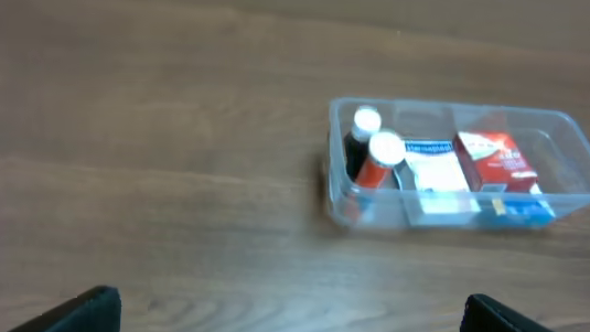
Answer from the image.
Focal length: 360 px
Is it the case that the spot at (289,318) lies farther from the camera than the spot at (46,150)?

no

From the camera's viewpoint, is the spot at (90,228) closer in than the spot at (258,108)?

yes

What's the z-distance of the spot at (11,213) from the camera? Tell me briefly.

Its depth is about 15.4 inches.

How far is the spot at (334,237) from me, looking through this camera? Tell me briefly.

Maybe 16.9 inches.

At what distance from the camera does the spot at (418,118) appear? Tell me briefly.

The depth is 18.1 inches.

